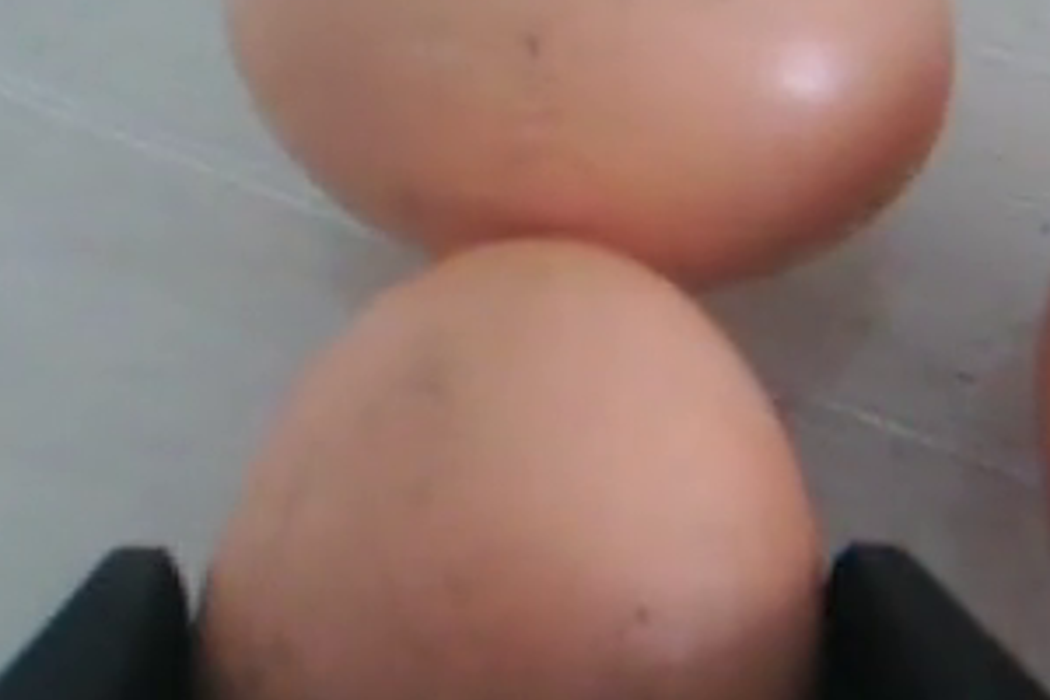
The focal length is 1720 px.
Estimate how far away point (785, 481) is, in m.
0.11
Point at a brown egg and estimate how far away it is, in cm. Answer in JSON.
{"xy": [509, 673], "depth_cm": 9.4}
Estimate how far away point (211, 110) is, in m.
0.17
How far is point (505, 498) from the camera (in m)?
0.10
